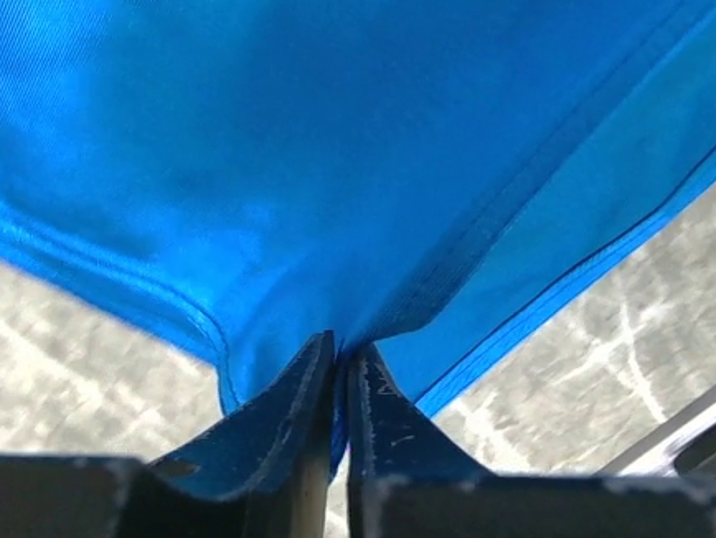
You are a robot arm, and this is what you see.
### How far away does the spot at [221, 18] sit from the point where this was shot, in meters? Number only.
0.15

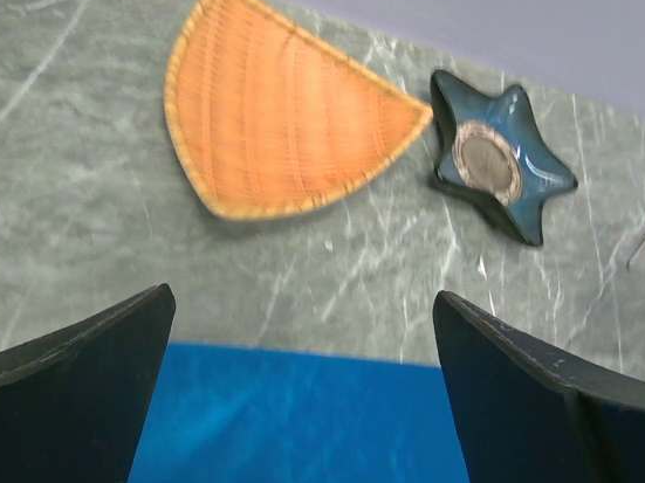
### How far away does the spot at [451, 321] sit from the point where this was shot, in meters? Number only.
0.13

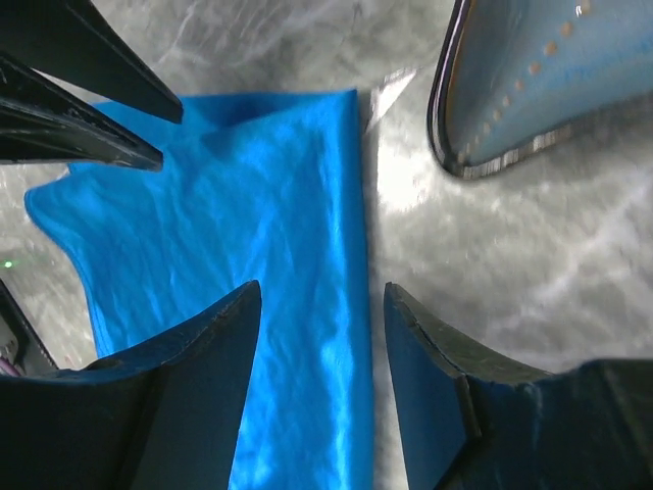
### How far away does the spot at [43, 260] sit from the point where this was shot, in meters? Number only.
0.35

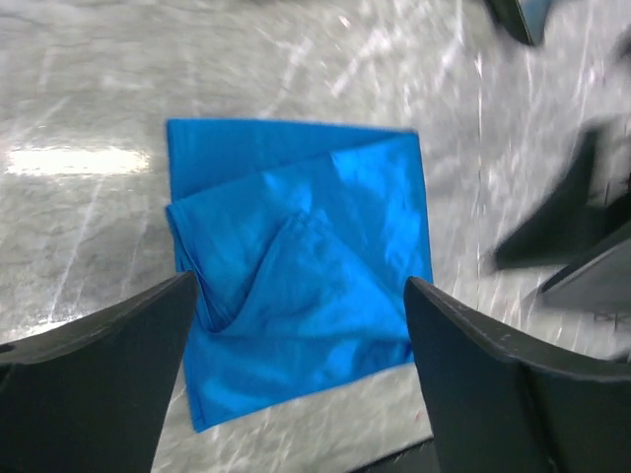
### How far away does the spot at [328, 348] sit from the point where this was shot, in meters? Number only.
0.36

